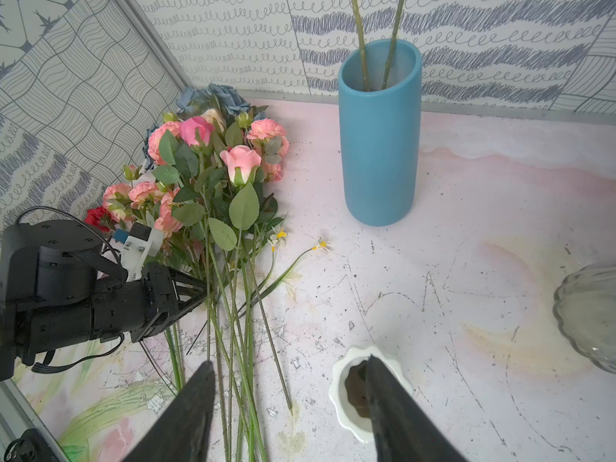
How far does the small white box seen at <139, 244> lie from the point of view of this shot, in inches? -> approx. 13.5 inches
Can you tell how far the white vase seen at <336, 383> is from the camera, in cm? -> approx. 17.6 centimetres
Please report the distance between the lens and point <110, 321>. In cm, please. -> approx. 26.7 centimetres
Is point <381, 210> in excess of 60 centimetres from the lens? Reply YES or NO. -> NO
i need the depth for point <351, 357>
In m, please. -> approx. 0.181 metres
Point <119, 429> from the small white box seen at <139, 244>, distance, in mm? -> approx. 267 millimetres
